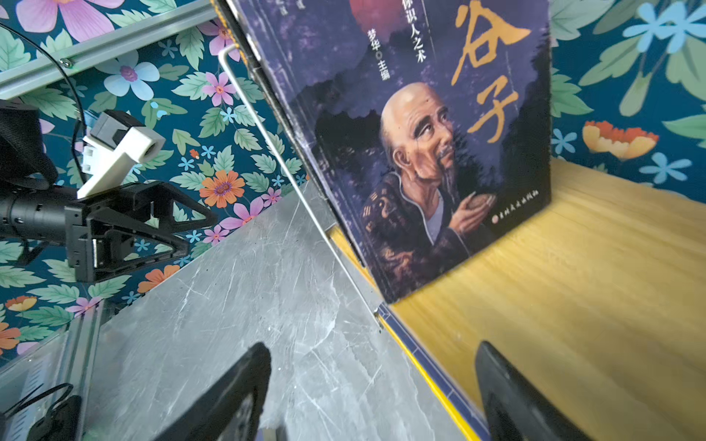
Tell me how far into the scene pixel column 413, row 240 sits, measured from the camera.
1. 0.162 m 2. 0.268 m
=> 1
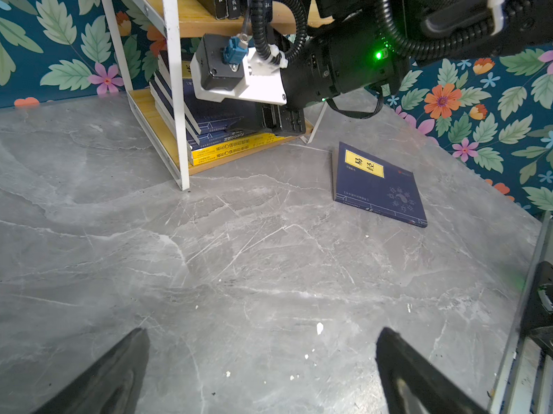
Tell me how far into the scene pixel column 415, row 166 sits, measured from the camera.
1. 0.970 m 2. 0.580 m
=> 2
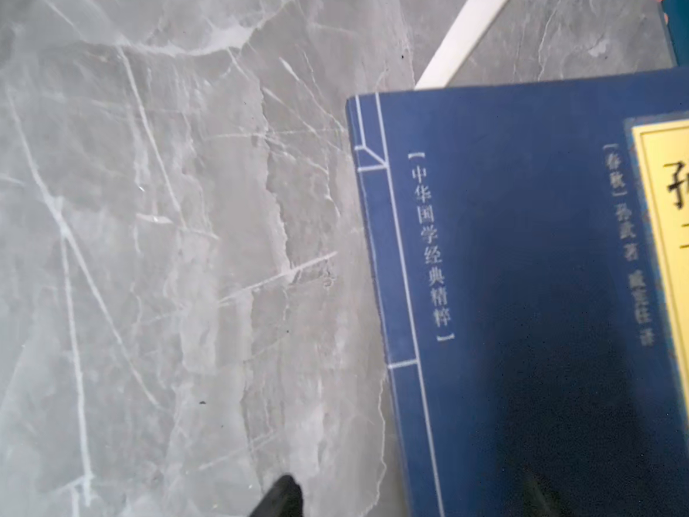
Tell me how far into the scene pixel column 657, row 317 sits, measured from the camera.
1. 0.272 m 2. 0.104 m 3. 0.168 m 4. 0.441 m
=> 2
